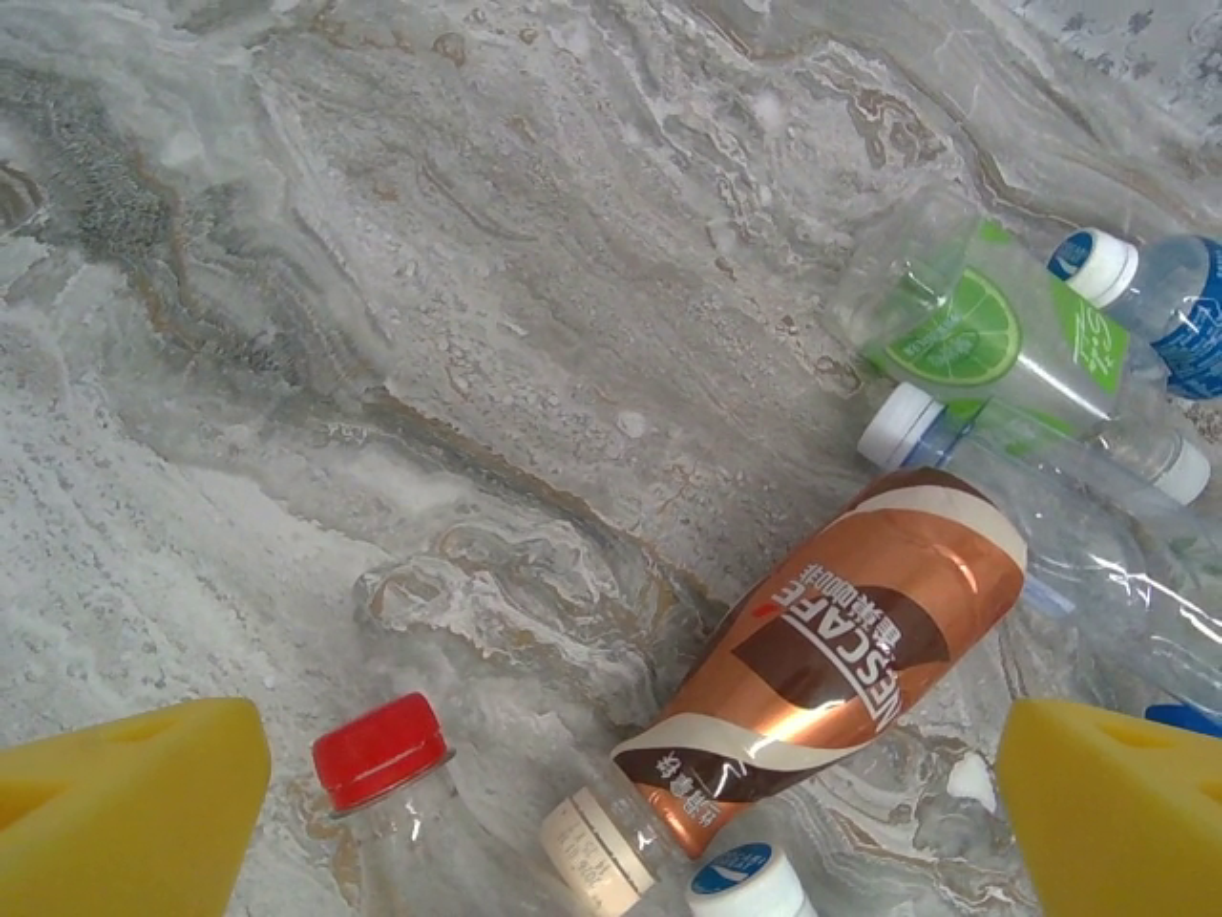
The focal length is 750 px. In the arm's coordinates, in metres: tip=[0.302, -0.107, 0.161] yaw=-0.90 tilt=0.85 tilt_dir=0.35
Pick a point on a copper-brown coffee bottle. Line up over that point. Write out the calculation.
Copper-brown coffee bottle: at (841, 660)
Spot straight below the gripper: (466, 735)
Error right in the image ≈ 0.092 m
Error up in the image ≈ 0.019 m
Image right, in the arm's axes = (cos(yaw), sin(yaw)) = (cos(-0.90), sin(-0.90)) = (0.622, -0.783)
Image up, in the arm's axes = (-sin(yaw), cos(yaw)) = (0.783, 0.622)
Move = error right · image right + error up · image up = 0.092 · (0.622, -0.783) + 0.019 · (0.783, 0.622) = (0.072, -0.060) m
Target = tip + move = (0.302, -0.107) + (0.072, -0.060) = (0.374, -0.167) m
Length of the move = √(0.072² + (-0.060)²) = 0.094 m
Already lined up (within 0.02 m)? 0.094 ≥ 0.02, so no
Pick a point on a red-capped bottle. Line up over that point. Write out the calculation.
Red-capped bottle: at (382, 749)
Spot straight below the gripper: (466, 735)
Error right in the image ≈ -0.025 m
Error up in the image ≈ -0.003 m
Image right, in the arm's axes = (cos(yaw), sin(yaw)) = (cos(-0.90), sin(-0.90)) = (0.622, -0.783)
Image up, in the arm's axes = (-sin(yaw), cos(yaw)) = (0.783, 0.622)
Move = error right · image right + error up · image up = -0.025 · (0.622, -0.783) + (-0.003) · (0.783, 0.622) = (-0.018, 0.018) m
Target = tip + move = (0.302, -0.107) + (-0.018, 0.018) = (0.284, -0.089) m
Length of the move = √((-0.018)² + 0.018²) = 0.025 m
Already lined up (within 0.02 m)? 0.025 ≥ 0.02, so no
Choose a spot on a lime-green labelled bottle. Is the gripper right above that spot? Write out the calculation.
Lime-green labelled bottle: at (984, 335)
Spot straight below the gripper: (466, 735)
Error right in the image ≈ 0.164 m
Error up in the image ≈ 0.133 m
Image right, in the arm's axes = (cos(yaw), sin(yaw)) = (cos(-0.90), sin(-0.90)) = (0.622, -0.783)
Image up, in the arm's axes = (-sin(yaw), cos(yaw)) = (0.783, 0.622)
Move = error right · image right + error up · image up = 0.164 · (0.622, -0.783) + 0.133 · (0.783, 0.622) = (0.206, -0.046) m
Target = tip + move = (0.302, -0.107) + (0.206, -0.046) = (0.508, -0.153) m
Length of the move = √(0.206² + (-0.046)²) = 0.211 m
Lined up (within 0.02 m)? 0.211 ≥ 0.02, so no
